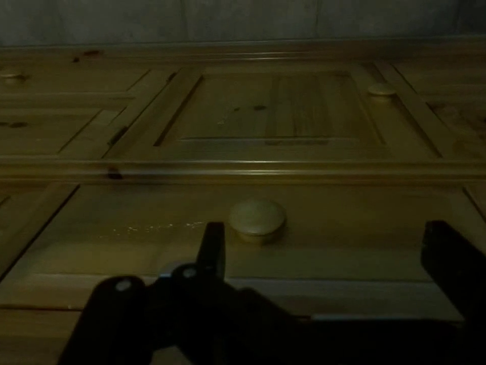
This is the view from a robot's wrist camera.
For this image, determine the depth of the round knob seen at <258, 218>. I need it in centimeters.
29.3 cm, roughly.

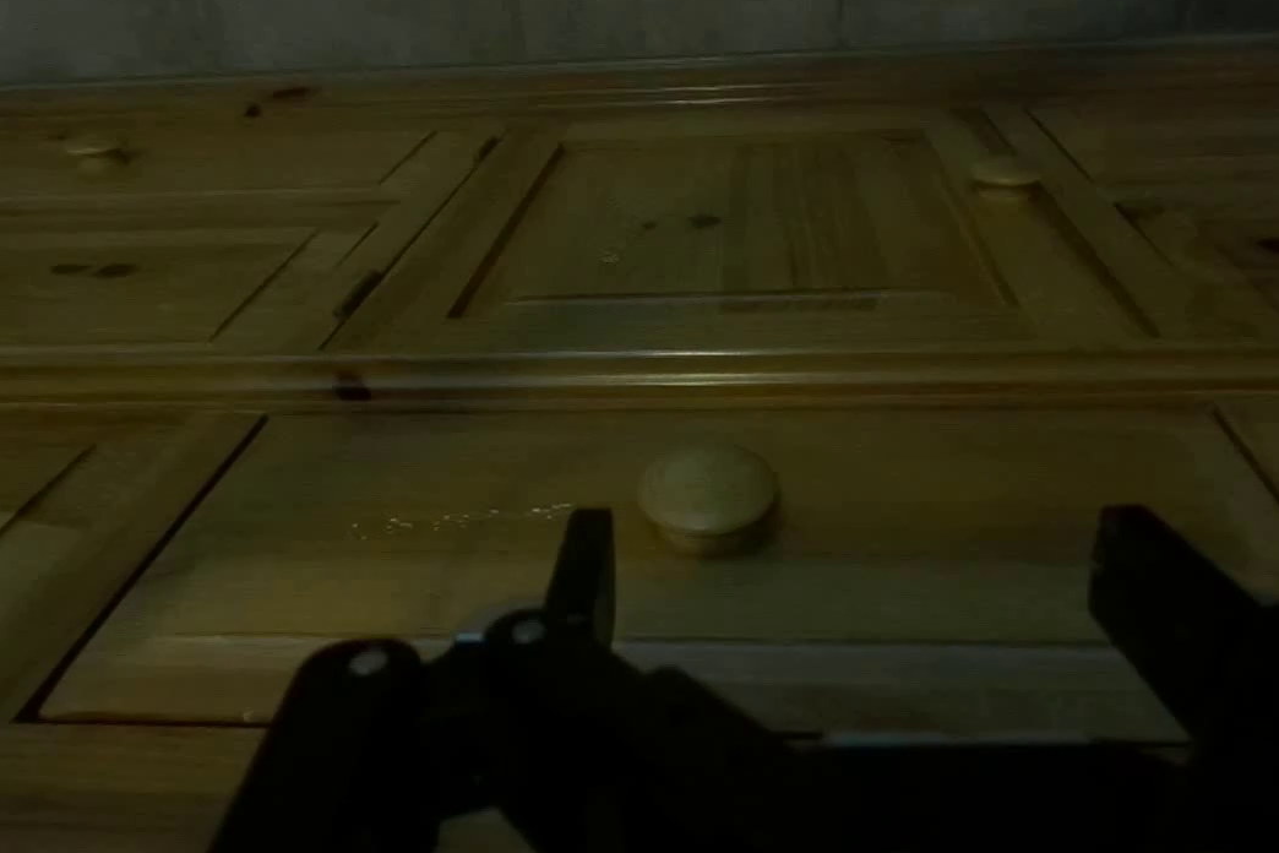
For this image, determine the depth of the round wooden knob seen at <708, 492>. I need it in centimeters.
28.8 cm, roughly.

